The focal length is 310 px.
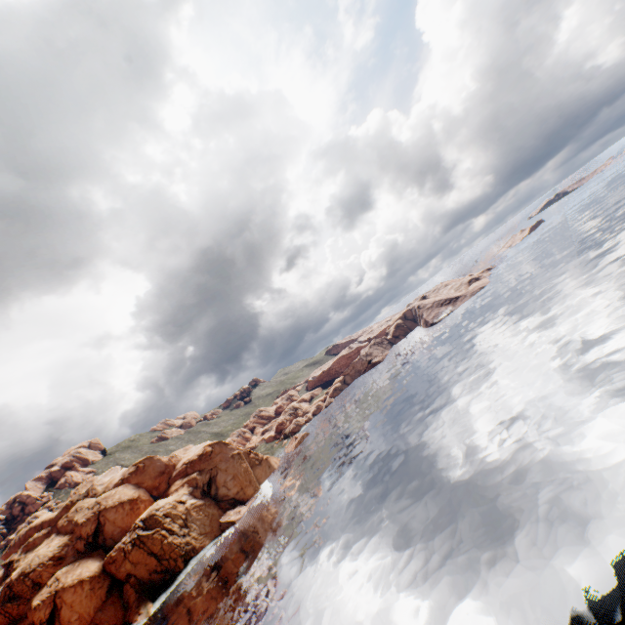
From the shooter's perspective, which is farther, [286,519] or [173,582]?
[173,582]

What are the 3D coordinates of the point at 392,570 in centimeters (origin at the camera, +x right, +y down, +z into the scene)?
(792, 2570, 3109)

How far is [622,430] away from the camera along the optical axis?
1075 inches

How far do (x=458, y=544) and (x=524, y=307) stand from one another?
201 ft

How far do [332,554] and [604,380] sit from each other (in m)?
38.1

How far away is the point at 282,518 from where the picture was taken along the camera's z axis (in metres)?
61.5

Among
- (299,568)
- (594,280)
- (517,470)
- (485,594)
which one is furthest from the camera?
(594,280)

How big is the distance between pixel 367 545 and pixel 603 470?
25.3m

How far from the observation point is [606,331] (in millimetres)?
41812

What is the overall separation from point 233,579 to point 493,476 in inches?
1848

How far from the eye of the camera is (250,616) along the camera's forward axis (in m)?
40.4

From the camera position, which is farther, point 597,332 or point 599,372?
point 597,332

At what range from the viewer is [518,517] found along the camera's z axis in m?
26.8

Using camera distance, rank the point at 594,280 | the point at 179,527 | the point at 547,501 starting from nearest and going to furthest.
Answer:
the point at 547,501 < the point at 594,280 < the point at 179,527

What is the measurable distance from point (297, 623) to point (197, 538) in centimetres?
5742

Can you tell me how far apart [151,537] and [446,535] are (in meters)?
75.6

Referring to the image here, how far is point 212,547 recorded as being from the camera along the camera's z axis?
246 feet

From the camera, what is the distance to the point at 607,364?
35938mm

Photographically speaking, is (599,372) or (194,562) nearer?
(599,372)

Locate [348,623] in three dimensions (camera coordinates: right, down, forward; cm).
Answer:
(333, 2905, 2919)

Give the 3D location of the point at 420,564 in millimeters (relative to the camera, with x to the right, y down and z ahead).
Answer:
(10160, 23767, 29422)

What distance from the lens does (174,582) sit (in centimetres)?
7025

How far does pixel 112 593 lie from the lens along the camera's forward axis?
70500 mm
